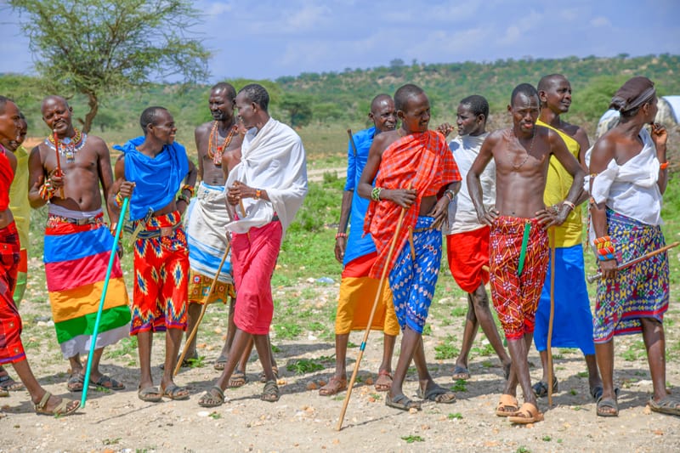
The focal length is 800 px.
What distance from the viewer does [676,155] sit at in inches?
698

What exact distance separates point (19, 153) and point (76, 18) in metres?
20.4

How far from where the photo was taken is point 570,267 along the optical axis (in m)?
5.86

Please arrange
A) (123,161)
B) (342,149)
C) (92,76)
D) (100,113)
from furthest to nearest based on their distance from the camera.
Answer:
1. (100,113)
2. (342,149)
3. (92,76)
4. (123,161)

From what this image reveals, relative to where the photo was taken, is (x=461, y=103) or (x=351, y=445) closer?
(x=351, y=445)

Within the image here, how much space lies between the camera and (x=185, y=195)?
6.42 m

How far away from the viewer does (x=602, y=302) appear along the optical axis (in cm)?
548

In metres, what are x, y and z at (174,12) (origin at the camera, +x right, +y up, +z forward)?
(-5.73, 7.43, 27.84)

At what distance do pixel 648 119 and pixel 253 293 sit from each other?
3.00m

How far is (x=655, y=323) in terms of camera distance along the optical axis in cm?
550

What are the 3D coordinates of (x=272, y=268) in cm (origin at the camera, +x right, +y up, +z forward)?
(-50, -32, 597)

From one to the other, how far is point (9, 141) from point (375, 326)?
313cm

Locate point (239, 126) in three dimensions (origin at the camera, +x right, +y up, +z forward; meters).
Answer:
(-0.82, 0.81, 6.52)

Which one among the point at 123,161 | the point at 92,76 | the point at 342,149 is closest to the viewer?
the point at 123,161

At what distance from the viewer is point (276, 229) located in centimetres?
592

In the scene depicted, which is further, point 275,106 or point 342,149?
point 275,106

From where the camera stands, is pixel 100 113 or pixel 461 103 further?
pixel 100 113

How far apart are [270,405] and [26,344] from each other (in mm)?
3075

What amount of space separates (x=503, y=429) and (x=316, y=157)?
1207 inches

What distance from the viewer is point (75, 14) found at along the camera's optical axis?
25.8 m

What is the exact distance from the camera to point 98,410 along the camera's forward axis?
224 inches

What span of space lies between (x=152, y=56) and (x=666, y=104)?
17064 mm

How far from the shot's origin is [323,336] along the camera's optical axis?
7988 mm
